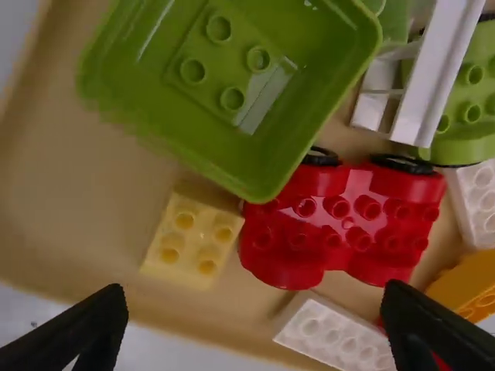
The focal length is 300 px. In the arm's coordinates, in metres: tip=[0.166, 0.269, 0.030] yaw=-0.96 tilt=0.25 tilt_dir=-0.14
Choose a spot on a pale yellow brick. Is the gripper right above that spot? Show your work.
Pale yellow brick: pixel (194, 239)
Where the gripper would land: (237, 236)
Error right in the image ≈ -0.020 m
Error up in the image ≈ -0.001 m
Image right, in the arm's axes = (cos(yaw), sin(yaw)) = (cos(-0.96), sin(-0.96)) = (0.574, -0.819)
Image up, in the arm's axes = (-sin(yaw), cos(yaw)) = (0.819, 0.574)
Move = error right × image right + error up × image up = -0.020 × (0.574, -0.819) + (-0.001) × (0.819, 0.574) = (-0.012, 0.016) m
Target = tip + move = (0.166, 0.269) + (-0.012, 0.016) = (0.154, 0.285) m
Length of the move = √((-0.012)² + 0.016²) = 0.02000 m
Lined up (within 0.02 m)? 0.02000 ≥ 0.02, so no
